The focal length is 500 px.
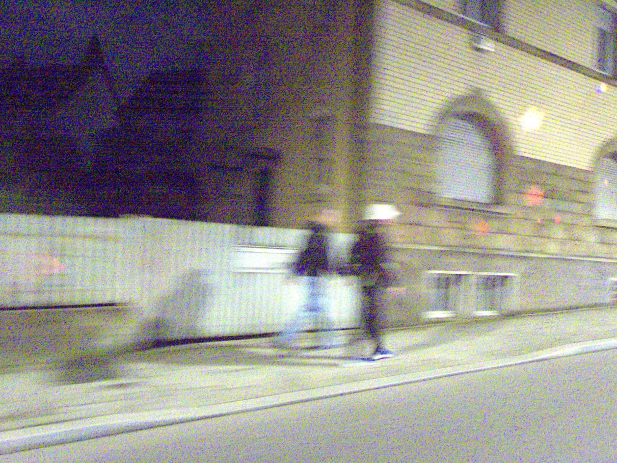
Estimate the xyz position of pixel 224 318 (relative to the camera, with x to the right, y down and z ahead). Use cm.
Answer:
(-111, 110, 660)

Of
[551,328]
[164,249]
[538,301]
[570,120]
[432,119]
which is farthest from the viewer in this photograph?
[570,120]

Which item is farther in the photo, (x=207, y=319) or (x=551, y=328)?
(x=551, y=328)

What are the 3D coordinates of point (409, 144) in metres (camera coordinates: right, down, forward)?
(1.63, -1.36, 8.14)

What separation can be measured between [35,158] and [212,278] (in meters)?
9.57

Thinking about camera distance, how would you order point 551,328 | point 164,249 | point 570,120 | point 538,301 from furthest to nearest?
point 570,120 > point 538,301 > point 551,328 > point 164,249

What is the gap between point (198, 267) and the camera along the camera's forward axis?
645cm

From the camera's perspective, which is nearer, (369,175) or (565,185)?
(369,175)

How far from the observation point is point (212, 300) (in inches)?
256

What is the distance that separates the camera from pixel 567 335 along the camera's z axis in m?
7.07

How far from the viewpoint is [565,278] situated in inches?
405

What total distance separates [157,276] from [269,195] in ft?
16.1

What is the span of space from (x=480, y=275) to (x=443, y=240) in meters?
1.32

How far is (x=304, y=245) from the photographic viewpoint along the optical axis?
233 inches

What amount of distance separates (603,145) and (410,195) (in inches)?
227

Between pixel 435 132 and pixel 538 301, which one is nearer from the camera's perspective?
pixel 435 132

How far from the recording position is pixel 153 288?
6.07 metres

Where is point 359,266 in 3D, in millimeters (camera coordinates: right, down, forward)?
(560, 370, 5544)

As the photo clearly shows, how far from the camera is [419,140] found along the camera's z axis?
827 cm

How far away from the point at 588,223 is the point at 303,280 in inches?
309

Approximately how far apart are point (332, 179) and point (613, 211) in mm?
7371

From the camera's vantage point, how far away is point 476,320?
26.7 ft

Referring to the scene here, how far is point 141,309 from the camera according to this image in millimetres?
6011
